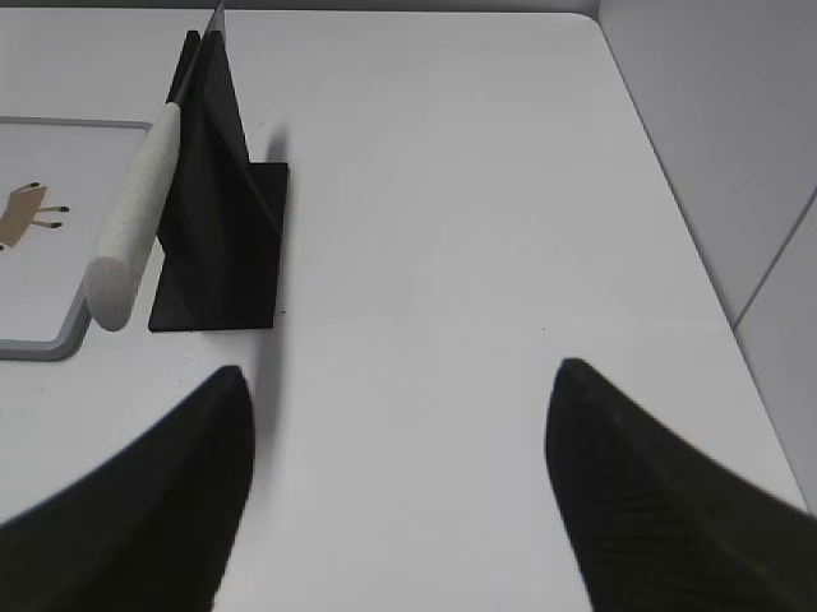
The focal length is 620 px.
<question>In the approach direction, what's the distance between the fingertips and the black stand at 218,244?</question>
<answer>10.4 inches</answer>
<question>Is the black stand at 218,244 leftward or rightward of the gripper?</question>
<answer>left</answer>
